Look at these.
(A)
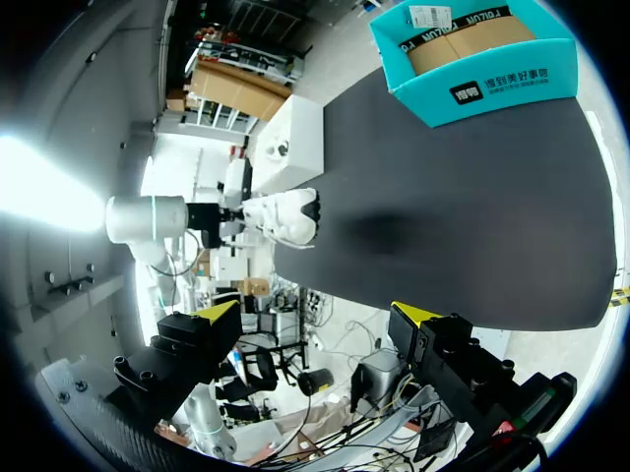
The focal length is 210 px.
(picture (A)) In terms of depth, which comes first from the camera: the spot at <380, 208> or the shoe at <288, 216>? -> The shoe at <288, 216>.
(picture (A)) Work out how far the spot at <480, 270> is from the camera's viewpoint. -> 28.5 centimetres.
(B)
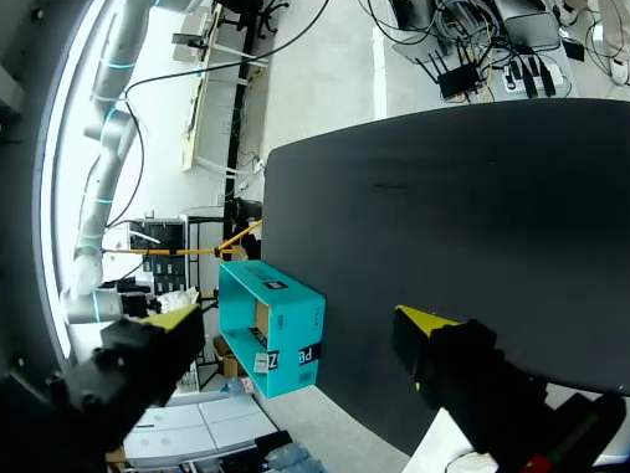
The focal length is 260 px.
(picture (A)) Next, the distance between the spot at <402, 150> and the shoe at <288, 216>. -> 32.1 centimetres.
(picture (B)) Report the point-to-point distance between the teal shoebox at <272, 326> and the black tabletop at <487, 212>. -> 48.3 centimetres.
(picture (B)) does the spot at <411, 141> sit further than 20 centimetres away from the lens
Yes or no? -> Yes.
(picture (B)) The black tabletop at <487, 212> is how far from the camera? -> 33.0 centimetres.
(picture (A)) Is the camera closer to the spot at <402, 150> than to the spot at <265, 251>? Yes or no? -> Yes.
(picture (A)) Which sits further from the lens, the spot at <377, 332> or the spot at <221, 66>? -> The spot at <221, 66>.
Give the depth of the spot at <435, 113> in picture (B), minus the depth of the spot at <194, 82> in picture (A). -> -196.4 centimetres.
